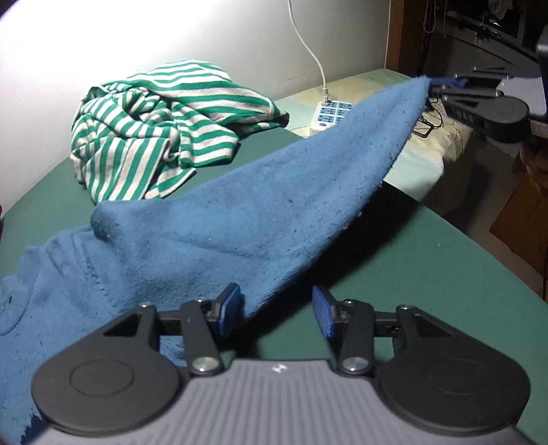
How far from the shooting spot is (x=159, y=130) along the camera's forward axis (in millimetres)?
251

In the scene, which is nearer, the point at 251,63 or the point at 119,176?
the point at 119,176

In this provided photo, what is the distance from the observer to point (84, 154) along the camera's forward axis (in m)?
0.240

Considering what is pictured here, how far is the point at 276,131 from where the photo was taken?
12.52 inches

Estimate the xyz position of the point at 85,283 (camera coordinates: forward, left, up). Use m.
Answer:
(0.171, 0.174, -0.050)

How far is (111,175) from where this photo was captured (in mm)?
247

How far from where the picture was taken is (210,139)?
0.282 meters

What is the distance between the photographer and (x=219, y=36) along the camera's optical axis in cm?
45.8

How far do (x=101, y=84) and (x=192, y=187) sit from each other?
0.248m

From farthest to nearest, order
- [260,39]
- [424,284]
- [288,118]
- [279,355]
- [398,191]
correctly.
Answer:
1. [260,39]
2. [288,118]
3. [398,191]
4. [424,284]
5. [279,355]

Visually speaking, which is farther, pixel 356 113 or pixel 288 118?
pixel 288 118

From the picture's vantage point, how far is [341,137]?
0.200m

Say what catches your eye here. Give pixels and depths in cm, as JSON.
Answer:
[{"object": "pale patterned mattress", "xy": [421, 164], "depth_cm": 46.5}, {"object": "blue knit garment", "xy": [219, 226], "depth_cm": 19.0}, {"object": "green bed", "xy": [428, 267], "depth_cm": 18.0}, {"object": "white power strip", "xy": [331, 115], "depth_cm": 53.6}]

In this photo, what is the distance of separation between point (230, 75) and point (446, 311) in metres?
0.646

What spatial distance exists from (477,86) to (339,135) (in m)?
0.169

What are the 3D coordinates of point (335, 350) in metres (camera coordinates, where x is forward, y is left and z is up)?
(0.150, -0.035, -0.080)

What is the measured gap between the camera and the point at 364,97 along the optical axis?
26.99 inches
